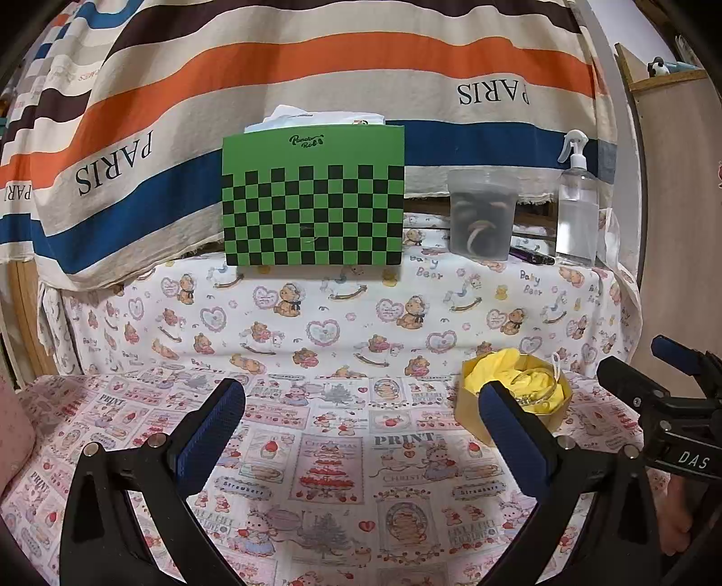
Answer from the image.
How far does point (511, 513) lie from the point of view of this shot? 131 mm
Checking: how far is point (365, 388) from my camera right now? 299 mm
At what distance from the camera does point (248, 96) appear? 258 mm
From where this photo was taken, how far away is point (264, 75)? 258 mm
